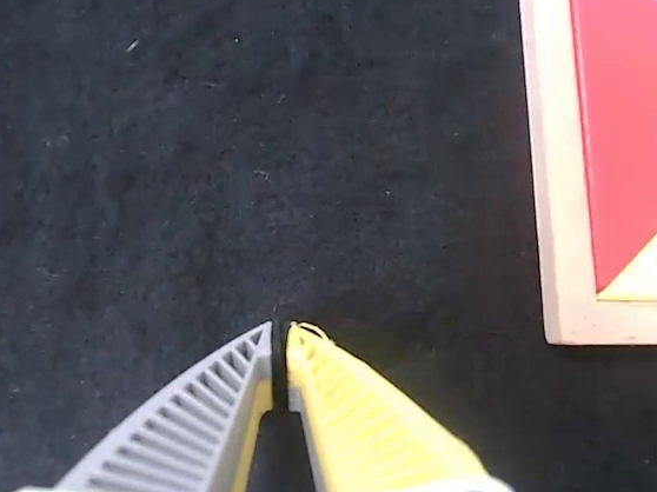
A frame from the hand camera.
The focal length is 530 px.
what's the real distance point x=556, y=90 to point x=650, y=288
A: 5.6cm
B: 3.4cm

A: 5.6cm

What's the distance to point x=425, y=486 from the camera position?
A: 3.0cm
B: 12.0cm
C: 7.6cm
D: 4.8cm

C: 7.6cm

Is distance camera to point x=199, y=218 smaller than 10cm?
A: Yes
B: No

B: No

